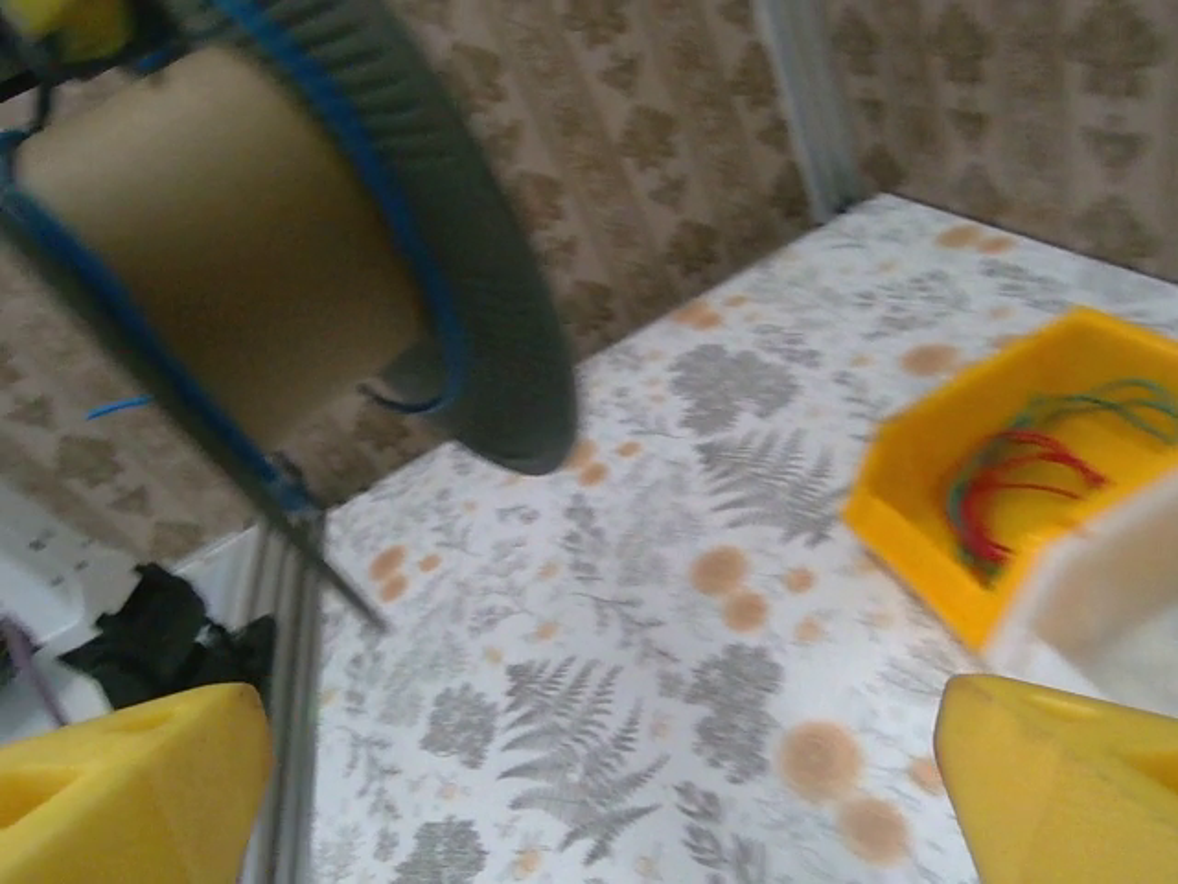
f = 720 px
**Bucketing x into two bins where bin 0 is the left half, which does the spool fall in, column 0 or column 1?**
Column 0.

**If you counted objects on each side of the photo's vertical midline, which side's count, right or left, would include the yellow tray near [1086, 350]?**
Right.

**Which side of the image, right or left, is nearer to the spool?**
Left.

